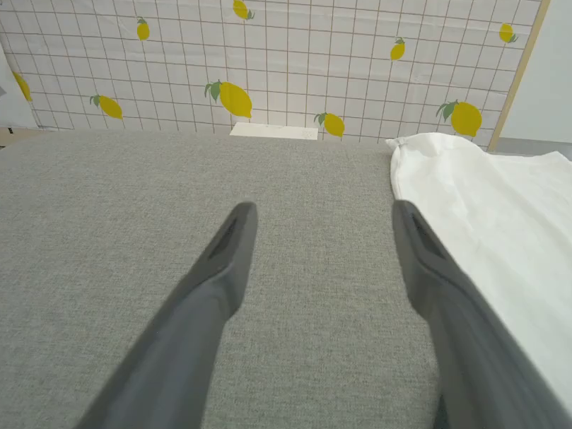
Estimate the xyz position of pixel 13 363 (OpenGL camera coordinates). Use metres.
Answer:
(-0.144, -0.079, -0.193)

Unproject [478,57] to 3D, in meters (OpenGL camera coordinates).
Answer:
(0.448, 0.367, -0.751)

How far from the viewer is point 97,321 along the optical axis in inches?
8.33

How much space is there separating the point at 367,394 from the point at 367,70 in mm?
781

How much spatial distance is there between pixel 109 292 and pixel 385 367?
0.172 meters

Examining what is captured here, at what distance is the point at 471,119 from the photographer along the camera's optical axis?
846mm

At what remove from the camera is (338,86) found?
0.840m

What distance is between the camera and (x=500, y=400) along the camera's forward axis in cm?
6.1

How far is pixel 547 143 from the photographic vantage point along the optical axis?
40.89 inches

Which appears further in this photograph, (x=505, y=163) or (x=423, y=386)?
(x=505, y=163)

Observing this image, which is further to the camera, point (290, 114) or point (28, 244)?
point (290, 114)

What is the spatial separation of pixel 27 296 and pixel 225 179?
169 mm

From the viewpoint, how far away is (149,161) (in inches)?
14.09

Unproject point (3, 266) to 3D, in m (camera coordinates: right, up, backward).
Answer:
(-0.195, -0.035, -0.250)

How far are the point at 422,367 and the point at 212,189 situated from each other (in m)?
0.215

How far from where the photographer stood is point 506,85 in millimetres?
782

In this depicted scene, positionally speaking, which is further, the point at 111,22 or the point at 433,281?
the point at 111,22

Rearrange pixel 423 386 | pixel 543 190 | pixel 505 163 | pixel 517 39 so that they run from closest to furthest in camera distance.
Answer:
1. pixel 423 386
2. pixel 543 190
3. pixel 505 163
4. pixel 517 39

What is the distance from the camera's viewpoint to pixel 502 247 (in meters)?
0.252

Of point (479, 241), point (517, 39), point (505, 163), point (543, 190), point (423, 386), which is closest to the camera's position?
point (423, 386)

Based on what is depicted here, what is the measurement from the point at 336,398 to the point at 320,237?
0.115m

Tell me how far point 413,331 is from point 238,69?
2.609 ft

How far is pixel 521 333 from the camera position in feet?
0.646
